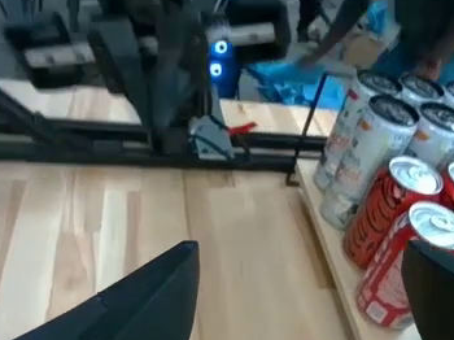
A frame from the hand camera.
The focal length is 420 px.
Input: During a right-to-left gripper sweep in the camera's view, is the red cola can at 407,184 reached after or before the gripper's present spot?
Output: Before
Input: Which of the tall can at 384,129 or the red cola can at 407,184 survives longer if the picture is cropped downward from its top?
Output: The red cola can
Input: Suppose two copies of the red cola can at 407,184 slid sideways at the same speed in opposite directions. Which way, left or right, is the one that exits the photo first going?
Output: Right
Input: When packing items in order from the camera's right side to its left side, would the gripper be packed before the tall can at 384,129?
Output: No
